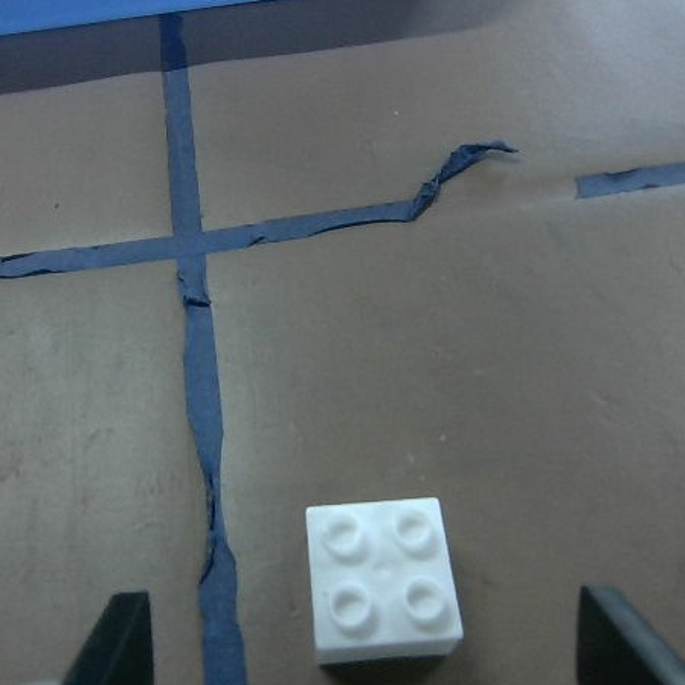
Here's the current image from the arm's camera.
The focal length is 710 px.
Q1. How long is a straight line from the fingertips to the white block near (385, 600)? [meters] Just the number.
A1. 0.009

